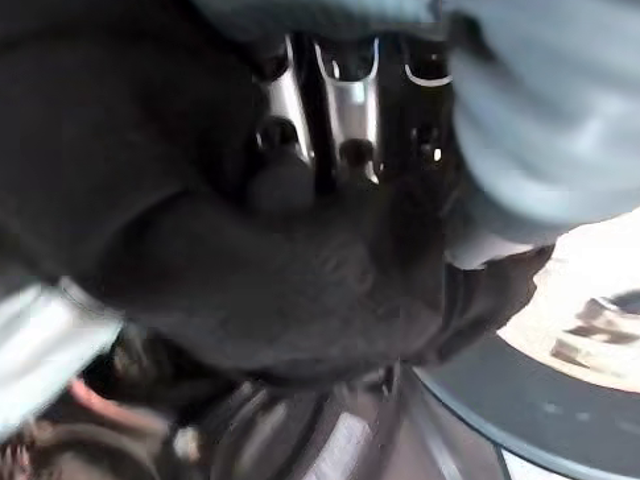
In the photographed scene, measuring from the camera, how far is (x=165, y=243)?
0.252ft

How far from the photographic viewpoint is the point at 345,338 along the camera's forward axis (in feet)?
0.266

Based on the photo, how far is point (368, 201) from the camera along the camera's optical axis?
0.282ft

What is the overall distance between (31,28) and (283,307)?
0.067m

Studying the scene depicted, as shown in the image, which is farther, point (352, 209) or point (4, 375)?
point (4, 375)

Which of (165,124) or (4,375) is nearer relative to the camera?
(165,124)

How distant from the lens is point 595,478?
0.219 meters

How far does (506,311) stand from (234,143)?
0.088 meters

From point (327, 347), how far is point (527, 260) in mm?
65

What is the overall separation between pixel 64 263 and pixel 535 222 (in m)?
0.082

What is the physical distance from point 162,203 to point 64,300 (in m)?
0.116

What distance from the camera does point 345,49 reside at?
8.8 centimetres

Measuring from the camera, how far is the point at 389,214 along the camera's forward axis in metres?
0.086

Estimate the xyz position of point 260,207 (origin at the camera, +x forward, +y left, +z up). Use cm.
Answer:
(9.0, 1.2, 0.7)

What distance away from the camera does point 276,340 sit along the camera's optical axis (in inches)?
3.11

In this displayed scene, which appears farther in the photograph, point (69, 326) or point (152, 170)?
point (69, 326)

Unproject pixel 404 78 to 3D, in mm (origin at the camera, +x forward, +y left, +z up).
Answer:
(94, -19, 36)

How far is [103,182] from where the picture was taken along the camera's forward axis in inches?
3.03

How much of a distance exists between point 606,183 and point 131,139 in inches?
3.10

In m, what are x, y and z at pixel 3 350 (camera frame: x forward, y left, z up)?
(0.164, 0.116, -0.041)

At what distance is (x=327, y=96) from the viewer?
0.097 meters
